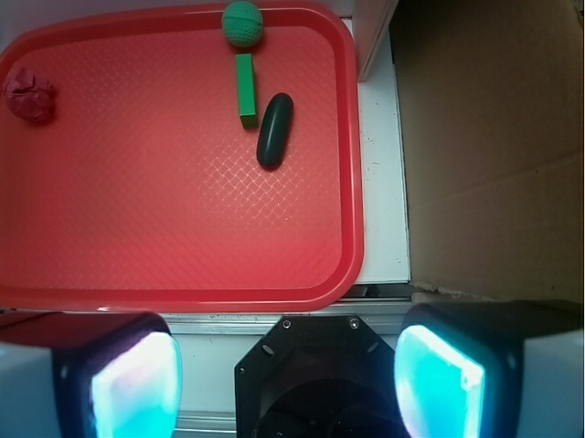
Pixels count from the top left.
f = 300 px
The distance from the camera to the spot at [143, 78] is 12.5 inches.
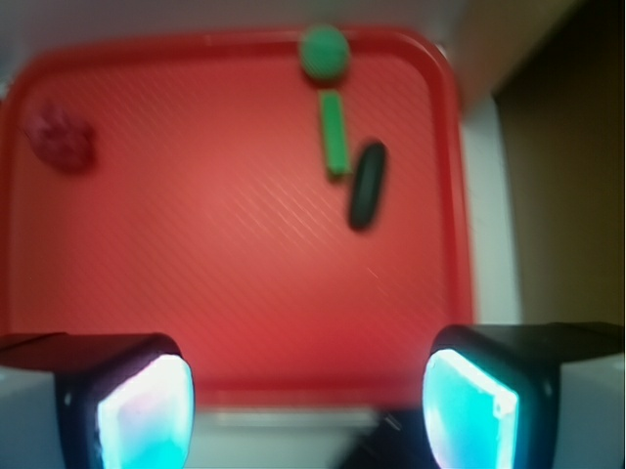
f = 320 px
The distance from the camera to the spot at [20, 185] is 10.8 inches.
